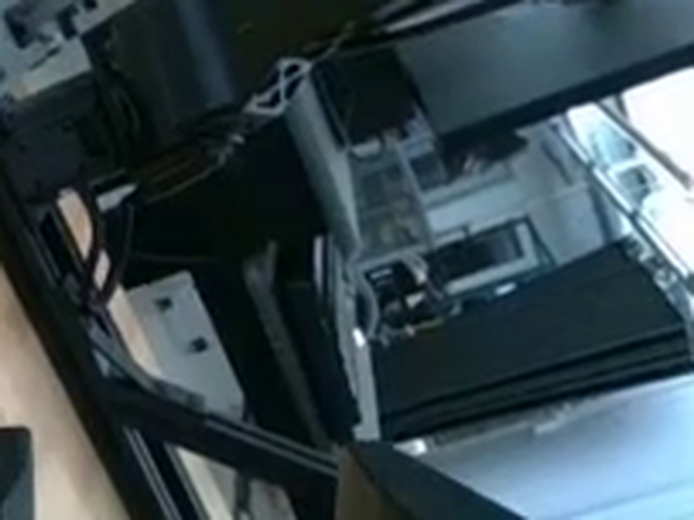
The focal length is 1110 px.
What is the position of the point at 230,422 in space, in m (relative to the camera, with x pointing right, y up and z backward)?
(-0.065, -0.089, -0.604)

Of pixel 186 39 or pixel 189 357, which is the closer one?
pixel 186 39

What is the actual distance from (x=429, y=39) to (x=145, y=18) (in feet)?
2.015

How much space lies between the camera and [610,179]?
4.651 meters

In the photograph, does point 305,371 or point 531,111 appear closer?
point 531,111

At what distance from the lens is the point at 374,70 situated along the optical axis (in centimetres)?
106.9

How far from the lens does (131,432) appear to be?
60.8 cm

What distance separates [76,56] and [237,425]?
217mm

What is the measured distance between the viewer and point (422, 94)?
3.238ft

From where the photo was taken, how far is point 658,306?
3.836m

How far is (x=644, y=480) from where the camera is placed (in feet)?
13.310

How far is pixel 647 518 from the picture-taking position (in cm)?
400.8

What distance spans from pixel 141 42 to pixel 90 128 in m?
0.056

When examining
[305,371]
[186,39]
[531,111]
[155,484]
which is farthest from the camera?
[305,371]

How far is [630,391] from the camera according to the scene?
13.868 ft

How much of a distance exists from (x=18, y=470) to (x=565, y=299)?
12.757 ft

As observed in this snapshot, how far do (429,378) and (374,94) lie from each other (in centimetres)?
284.5

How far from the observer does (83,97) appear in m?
0.549

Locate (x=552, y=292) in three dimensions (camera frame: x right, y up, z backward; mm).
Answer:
(653, -111, -3935)

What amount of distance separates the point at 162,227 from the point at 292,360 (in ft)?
0.527

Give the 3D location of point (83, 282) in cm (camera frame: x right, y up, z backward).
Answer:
(-14.5, -1.2, -59.6)

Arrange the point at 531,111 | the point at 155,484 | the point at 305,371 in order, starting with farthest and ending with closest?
the point at 305,371 → the point at 531,111 → the point at 155,484
